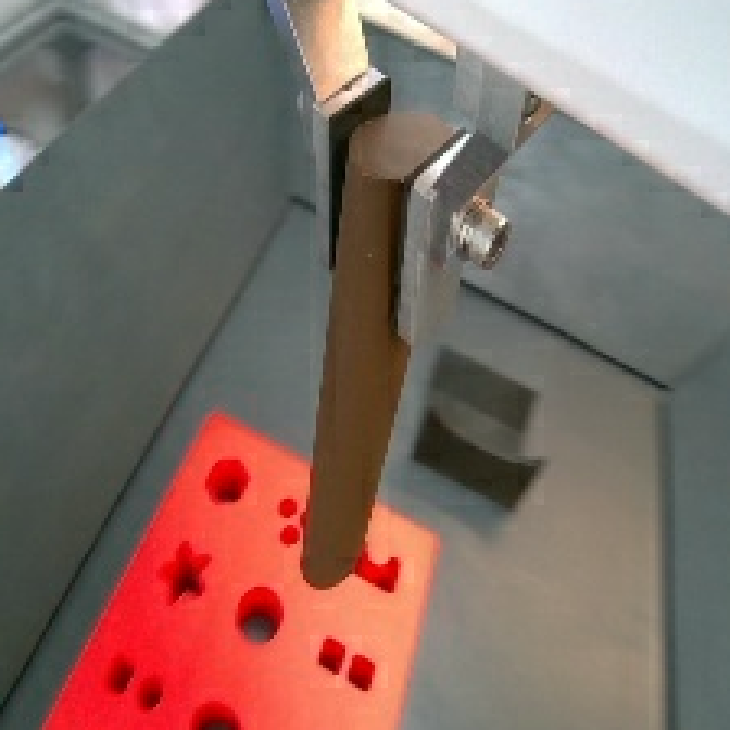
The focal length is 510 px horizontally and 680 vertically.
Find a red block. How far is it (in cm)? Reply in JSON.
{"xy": [213, 663], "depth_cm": 38.3}
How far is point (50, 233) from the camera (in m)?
0.441
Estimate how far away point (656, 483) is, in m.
0.594
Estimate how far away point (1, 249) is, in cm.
40.7
